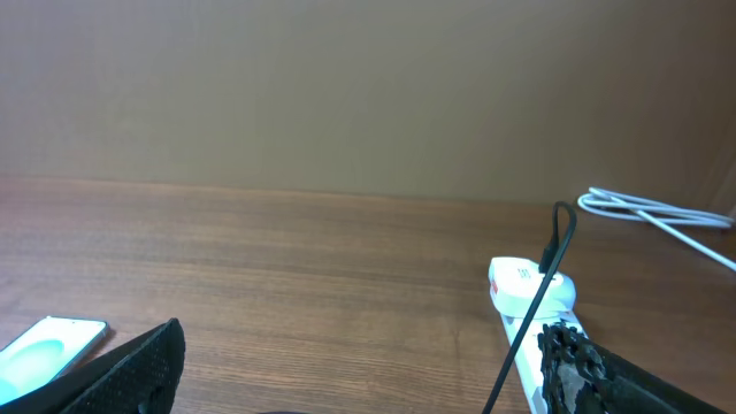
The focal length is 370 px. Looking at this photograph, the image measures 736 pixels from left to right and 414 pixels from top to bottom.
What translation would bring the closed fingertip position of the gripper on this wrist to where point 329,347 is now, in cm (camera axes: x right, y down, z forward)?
(-3.1, 9.3, 24.0)

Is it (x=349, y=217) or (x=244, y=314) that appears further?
(x=349, y=217)

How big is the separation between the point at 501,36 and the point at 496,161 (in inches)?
7.39

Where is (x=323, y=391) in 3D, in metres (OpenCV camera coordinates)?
(-0.032, 0.147, 0.294)

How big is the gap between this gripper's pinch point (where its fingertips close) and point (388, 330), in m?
0.28

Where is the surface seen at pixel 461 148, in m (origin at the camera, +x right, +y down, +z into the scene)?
(0.157, -0.092, 0.601)

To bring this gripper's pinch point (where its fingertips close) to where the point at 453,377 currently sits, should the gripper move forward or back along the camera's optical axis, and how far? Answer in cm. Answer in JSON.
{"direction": "forward", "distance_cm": 21.4}

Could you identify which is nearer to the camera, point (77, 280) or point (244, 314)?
point (244, 314)

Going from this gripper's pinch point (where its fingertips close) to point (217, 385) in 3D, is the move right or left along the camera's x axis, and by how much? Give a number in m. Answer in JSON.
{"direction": "left", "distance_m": 0.117}

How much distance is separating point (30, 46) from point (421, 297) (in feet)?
2.33

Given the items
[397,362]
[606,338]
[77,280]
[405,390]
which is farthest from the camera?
[77,280]

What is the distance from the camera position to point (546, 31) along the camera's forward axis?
20.44 inches

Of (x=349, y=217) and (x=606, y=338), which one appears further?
(x=349, y=217)

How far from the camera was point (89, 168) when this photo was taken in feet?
2.19

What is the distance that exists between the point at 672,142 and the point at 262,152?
2.133ft

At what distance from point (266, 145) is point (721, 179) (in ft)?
2.42

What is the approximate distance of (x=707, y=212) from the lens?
0.61m

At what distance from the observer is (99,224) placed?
52.8cm

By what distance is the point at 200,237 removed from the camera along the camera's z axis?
504 millimetres

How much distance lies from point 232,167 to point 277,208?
131 mm

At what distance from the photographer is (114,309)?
14.65 inches

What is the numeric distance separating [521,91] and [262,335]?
488 millimetres

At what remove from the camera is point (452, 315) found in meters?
0.38

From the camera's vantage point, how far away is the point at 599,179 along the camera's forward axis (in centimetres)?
60.7

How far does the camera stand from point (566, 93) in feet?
1.81

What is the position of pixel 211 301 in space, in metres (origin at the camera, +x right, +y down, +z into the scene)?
(-0.159, 0.100, 0.386)

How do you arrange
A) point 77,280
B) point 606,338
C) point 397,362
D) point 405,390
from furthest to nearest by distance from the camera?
point 77,280, point 606,338, point 397,362, point 405,390
